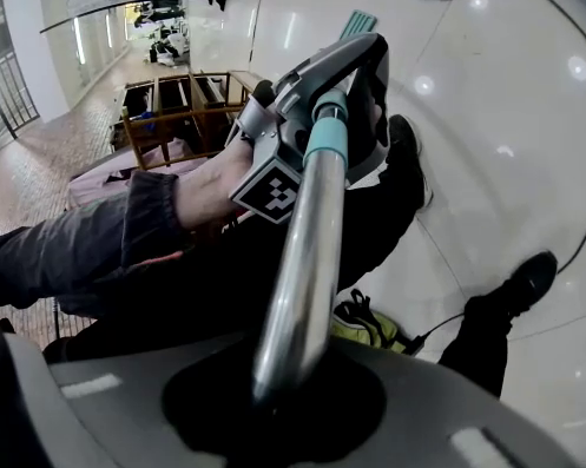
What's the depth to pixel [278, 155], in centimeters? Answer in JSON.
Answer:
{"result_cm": 14.5}
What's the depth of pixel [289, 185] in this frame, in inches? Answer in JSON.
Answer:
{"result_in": 6.5}
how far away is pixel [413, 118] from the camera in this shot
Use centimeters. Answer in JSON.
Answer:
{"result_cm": 42.9}
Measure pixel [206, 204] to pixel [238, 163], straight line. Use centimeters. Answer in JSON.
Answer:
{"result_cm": 5.6}
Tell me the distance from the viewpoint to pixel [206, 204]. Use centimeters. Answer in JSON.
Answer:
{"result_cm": 17.9}
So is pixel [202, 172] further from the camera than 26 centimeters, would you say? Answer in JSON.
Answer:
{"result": false}
